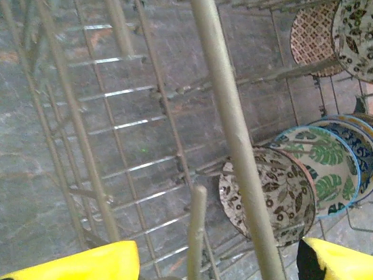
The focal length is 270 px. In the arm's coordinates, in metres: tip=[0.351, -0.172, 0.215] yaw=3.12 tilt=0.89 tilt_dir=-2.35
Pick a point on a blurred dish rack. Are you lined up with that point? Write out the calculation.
Blurred dish rack: at (233, 139)
Going straight down, the gripper lands at: (80, 217)
Gap right in the image ~ -0.027 m, after correcting for the viewing angle (in raw pixels, the point is right of the landing spot)
Gap up in the image ~ 0.030 m
Image right, in the arm's axes = (cos(yaw), sin(yaw)) = (cos(3.12), sin(3.12)) = (-1.000, 0.022)
Image up, in the arm's axes = (-sin(yaw), cos(yaw)) = (-0.022, -1.000)
Move = gap right * image right + gap up * image up = -0.027 * (-1.000, 0.022) + 0.030 * (-0.022, -1.000) = (0.026, -0.031) m
Goal = tip + move = (0.351, -0.172) + (0.026, -0.031) = (0.377, -0.203) m
Distance to move = sqrt(0.026**2 + (-0.031)**2) = 0.040 m
Lined up (within 0.02 m)? 0.040 >= 0.02, so no
